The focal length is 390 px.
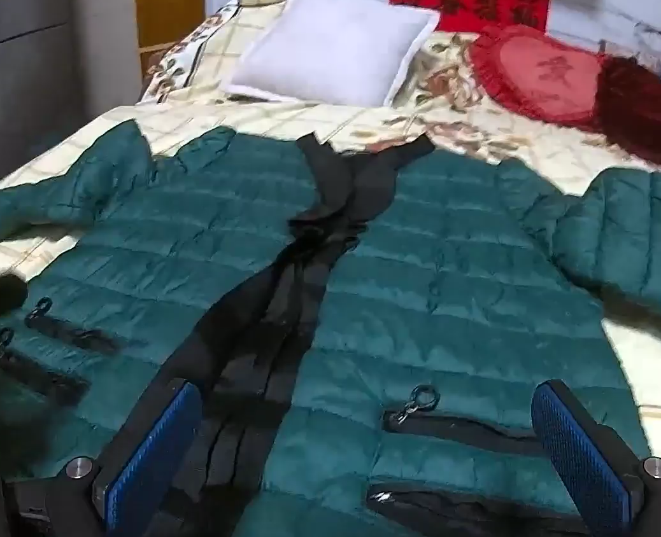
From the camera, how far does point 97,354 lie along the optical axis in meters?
0.208

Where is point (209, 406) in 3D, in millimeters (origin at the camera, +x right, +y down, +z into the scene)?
(-63, 71, 188)

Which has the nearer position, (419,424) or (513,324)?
(419,424)

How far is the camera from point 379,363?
212 millimetres

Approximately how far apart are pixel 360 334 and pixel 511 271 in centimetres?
13.6

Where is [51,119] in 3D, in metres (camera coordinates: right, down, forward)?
(-1.077, -0.561, 1.149)

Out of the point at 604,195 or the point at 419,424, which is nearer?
the point at 419,424

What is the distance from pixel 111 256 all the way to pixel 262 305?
15.2cm

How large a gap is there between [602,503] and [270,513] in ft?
0.422

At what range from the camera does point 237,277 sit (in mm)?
271

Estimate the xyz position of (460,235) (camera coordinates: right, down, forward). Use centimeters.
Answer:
(11.0, -2.8, 32.1)

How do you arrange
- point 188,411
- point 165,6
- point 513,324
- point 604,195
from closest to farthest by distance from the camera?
point 188,411 < point 513,324 < point 604,195 < point 165,6

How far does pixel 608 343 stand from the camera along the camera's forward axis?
0.704 ft

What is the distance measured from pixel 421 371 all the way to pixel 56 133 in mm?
1613

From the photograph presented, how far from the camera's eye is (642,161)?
612 mm

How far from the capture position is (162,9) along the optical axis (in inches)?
45.70

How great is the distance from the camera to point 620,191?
10.98 inches

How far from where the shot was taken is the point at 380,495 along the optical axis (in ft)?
0.487

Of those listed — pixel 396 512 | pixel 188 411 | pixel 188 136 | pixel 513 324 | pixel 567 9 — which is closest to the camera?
pixel 188 411

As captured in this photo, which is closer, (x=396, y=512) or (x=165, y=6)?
(x=396, y=512)

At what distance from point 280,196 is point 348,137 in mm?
277

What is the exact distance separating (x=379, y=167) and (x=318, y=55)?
540 millimetres

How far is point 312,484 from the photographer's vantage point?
15.4 centimetres
